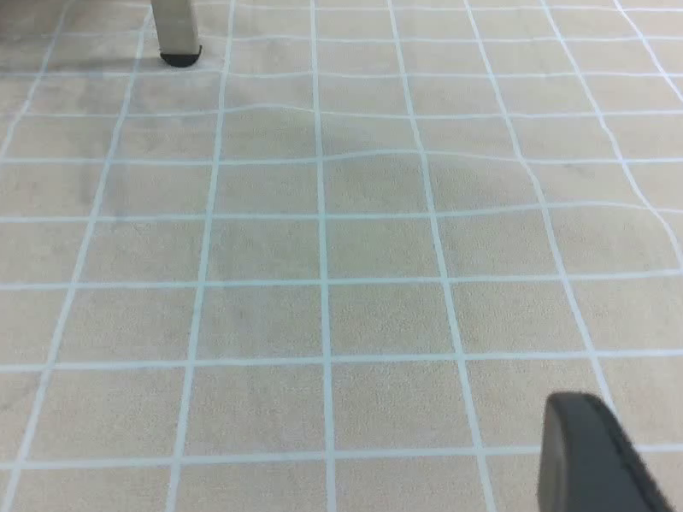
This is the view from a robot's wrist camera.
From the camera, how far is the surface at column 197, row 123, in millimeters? 376
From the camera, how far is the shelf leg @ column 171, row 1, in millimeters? 392
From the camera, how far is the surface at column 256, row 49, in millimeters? 432
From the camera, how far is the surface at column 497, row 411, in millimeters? 252
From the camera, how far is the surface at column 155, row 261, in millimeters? 303
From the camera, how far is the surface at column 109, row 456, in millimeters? 237
